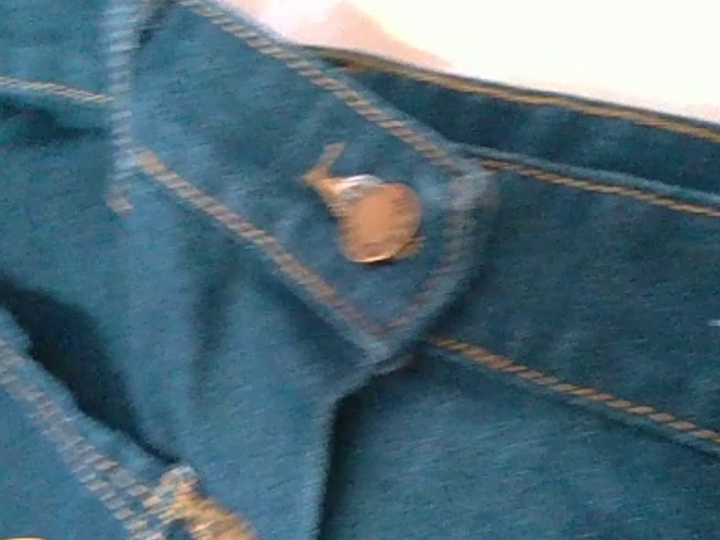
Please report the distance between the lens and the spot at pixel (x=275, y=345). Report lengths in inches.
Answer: 6in
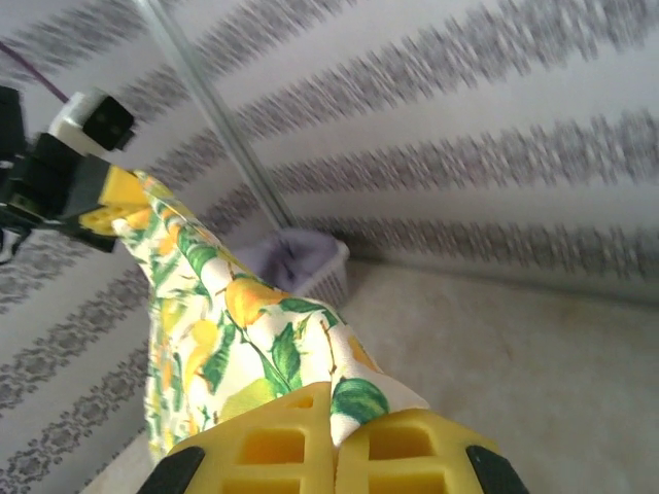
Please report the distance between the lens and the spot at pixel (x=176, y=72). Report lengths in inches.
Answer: 31in
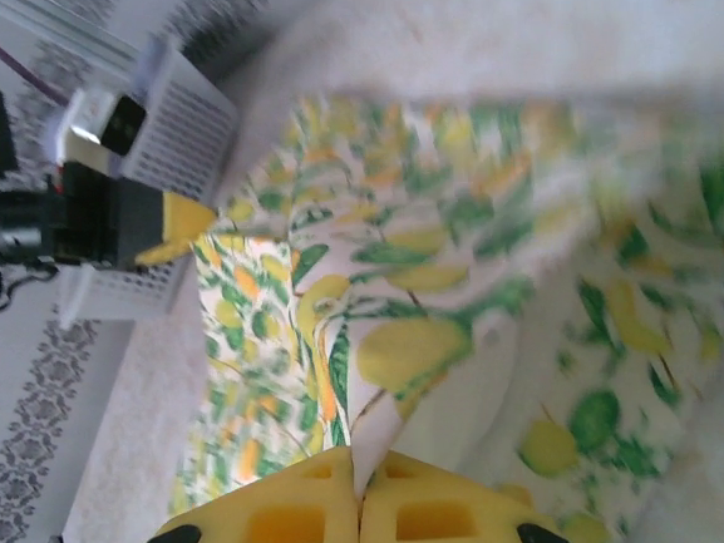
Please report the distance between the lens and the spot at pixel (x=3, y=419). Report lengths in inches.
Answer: 27in
